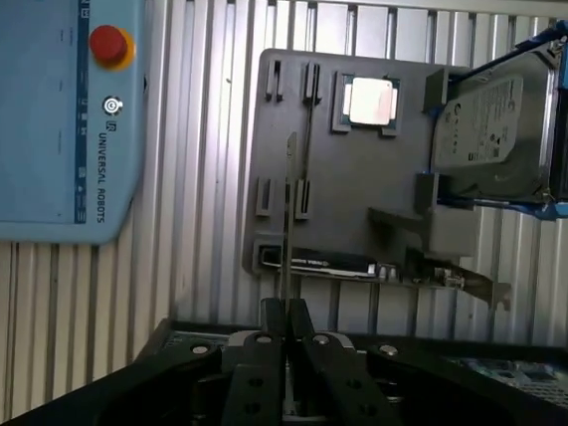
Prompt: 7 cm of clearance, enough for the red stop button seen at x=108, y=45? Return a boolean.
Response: true

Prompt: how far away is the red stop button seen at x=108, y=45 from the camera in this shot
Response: 32.0 cm

